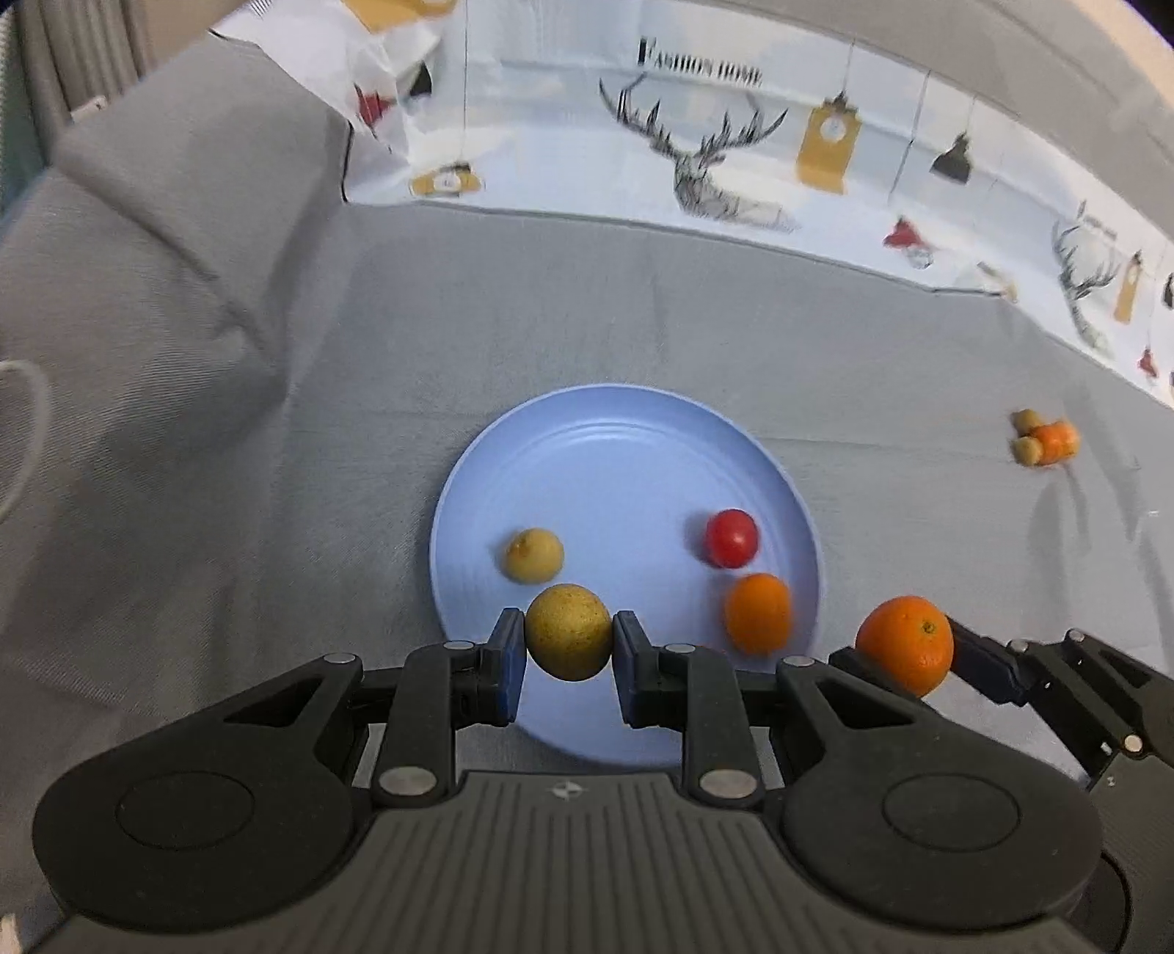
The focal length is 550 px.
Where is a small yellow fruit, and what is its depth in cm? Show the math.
Location: (533, 553)
Endpoints: (504, 550), (563, 562)
Span in pixels = sqrt((563 - 504)**2 + (562 - 550)**2) = 60 px
Physical span ~ 2.7 cm
Depth = focal length * physical span / span in pixels = 550 * 2.7 / 60 = 24.8 cm
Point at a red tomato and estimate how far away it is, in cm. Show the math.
Location: (730, 538)
Endpoints: (731, 508), (731, 569)
Span in pixels = 569 - 508 = 61 px
Physical span ~ 3.0 cm
Depth = focal length * physical span / span in pixels = 550 * 3.0 / 61 = 27.0 cm
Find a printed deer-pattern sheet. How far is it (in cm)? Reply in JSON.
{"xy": [734, 145], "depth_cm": 46.2}
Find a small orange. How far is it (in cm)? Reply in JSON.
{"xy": [758, 612], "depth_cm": 23.9}
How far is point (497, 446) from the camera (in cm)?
26.9
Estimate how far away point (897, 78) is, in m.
0.364
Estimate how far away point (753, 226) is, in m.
0.433
